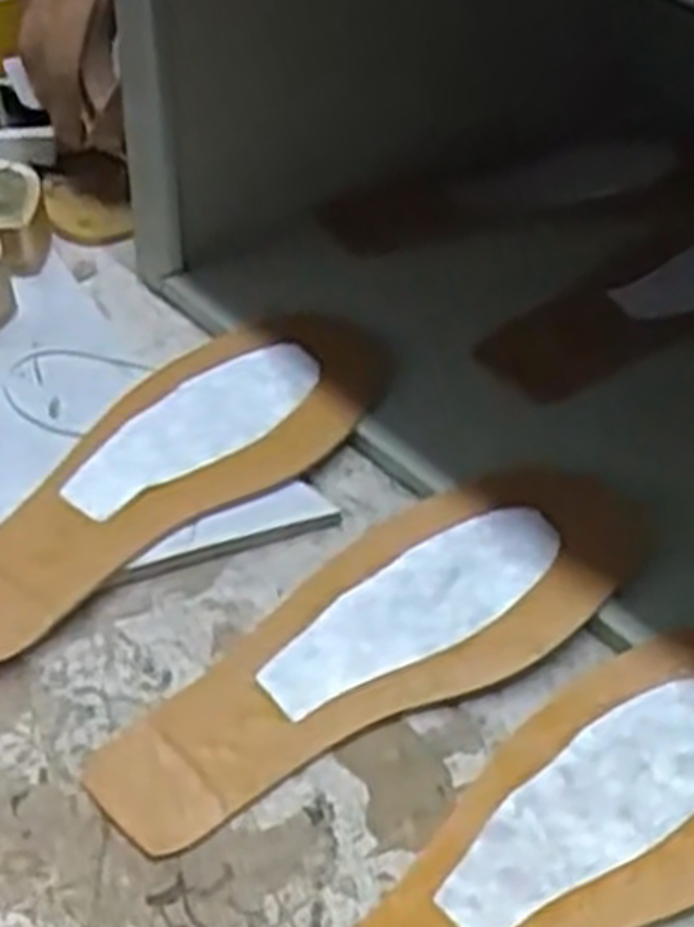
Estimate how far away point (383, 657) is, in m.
0.448
